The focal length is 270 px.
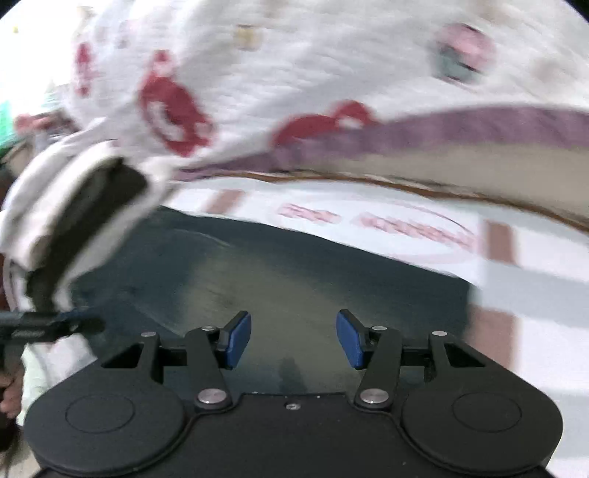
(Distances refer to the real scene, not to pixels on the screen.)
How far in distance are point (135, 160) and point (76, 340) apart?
58.9cm

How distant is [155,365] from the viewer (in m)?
0.068

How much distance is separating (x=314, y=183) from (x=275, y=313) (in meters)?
0.234

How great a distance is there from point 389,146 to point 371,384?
350 millimetres

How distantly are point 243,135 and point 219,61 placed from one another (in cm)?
14.2

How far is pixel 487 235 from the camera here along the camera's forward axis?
26.8cm

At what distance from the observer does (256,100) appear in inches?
14.93

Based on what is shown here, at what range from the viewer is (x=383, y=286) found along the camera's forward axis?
0.871 ft

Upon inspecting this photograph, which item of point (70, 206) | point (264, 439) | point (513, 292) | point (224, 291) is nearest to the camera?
point (264, 439)

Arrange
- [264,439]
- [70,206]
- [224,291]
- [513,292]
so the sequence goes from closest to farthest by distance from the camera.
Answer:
[264,439] → [513,292] → [224,291] → [70,206]

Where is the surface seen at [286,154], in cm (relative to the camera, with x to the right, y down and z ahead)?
(-1.1, -16.8, 43.8)

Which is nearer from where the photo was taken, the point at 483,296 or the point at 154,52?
the point at 483,296

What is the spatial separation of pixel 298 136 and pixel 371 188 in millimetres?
140

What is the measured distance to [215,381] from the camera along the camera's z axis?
0.061 m

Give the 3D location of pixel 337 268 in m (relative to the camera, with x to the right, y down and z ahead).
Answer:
(0.048, 0.016, 0.295)

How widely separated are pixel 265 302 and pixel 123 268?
0.937 feet

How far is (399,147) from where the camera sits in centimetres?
33.1

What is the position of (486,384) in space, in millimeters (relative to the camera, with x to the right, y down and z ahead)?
(51, 34, 52)

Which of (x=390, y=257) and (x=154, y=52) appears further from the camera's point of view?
(x=154, y=52)

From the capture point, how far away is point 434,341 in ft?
0.273

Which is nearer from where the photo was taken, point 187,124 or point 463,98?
point 463,98

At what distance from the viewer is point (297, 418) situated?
49 mm

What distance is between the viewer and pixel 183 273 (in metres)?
0.351
